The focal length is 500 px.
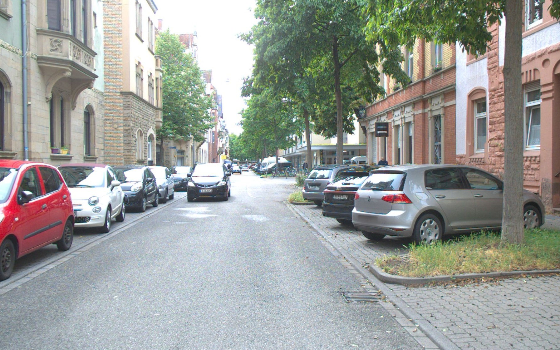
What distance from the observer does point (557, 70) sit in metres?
13.3

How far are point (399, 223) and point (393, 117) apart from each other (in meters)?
20.2

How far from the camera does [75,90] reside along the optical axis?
61.0 ft

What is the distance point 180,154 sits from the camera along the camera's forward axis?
6010 centimetres

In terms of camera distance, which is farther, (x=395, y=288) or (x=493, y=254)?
(x=493, y=254)

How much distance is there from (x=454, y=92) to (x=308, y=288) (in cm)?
1608

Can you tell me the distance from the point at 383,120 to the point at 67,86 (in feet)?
61.5

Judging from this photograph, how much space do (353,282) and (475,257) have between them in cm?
177

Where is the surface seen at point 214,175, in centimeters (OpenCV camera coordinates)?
(-309, -1, 2393)

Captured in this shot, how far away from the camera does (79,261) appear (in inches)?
317

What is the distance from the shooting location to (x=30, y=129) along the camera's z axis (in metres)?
15.1

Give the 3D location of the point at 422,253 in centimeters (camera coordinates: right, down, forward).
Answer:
(209, 110, 737)

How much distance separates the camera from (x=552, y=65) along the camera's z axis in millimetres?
13416

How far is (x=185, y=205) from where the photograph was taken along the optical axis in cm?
1951

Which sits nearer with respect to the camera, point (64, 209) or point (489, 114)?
point (64, 209)

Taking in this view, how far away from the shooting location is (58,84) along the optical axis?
17.2 meters

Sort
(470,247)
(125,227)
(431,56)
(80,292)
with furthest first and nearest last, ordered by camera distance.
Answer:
(431,56) → (125,227) → (470,247) → (80,292)

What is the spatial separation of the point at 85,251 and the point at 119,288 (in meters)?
2.95

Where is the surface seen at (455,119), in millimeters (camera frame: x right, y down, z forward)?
(7090, -2126, 20267)

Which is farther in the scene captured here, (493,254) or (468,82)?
(468,82)

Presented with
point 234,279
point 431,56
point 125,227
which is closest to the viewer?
point 234,279

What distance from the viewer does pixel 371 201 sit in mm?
9375

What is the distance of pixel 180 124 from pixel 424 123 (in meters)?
31.1
